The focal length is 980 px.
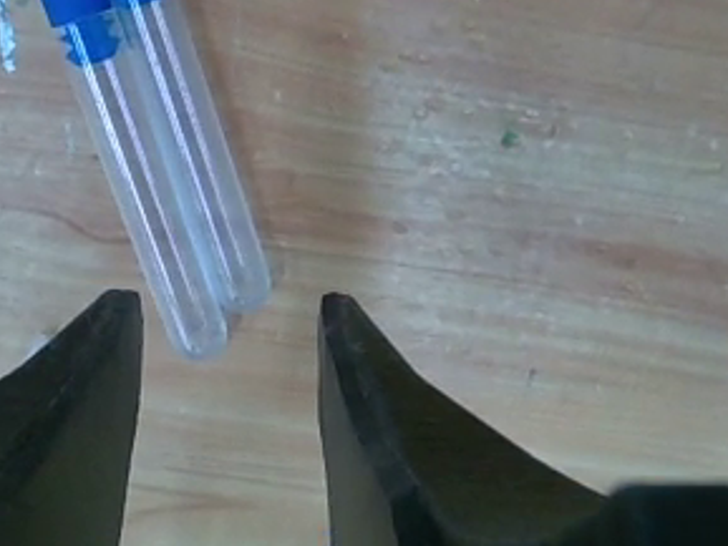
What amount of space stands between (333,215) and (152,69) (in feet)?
0.16

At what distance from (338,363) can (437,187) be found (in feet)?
0.33

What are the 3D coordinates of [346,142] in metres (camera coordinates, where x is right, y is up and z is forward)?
(-0.004, 0.027, 0.204)

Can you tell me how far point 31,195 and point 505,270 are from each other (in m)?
0.10

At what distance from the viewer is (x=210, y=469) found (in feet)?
0.74

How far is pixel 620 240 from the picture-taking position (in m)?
0.21

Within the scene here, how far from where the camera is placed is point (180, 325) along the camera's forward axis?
0.21 m

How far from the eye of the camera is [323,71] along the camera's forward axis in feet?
0.65

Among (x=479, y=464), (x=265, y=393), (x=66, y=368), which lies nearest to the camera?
(x=479, y=464)

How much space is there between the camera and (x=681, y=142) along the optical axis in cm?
20.9

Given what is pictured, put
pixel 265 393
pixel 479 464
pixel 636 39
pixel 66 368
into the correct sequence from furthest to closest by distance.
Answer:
pixel 265 393
pixel 636 39
pixel 66 368
pixel 479 464

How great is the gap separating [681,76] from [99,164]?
122 millimetres

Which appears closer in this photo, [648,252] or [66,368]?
[66,368]

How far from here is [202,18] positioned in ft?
0.64

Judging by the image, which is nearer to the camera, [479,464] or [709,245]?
[479,464]

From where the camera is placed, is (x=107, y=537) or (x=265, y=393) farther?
(x=265, y=393)

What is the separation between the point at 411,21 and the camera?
19.7 centimetres

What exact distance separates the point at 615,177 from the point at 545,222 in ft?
0.06

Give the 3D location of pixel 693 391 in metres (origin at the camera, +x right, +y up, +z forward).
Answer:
(0.073, -0.026, 0.228)

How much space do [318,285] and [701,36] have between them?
0.309 ft

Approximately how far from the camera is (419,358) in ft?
0.72

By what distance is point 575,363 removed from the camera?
22.4 cm

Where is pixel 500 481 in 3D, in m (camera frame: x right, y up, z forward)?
(0.011, -0.016, 0.081)
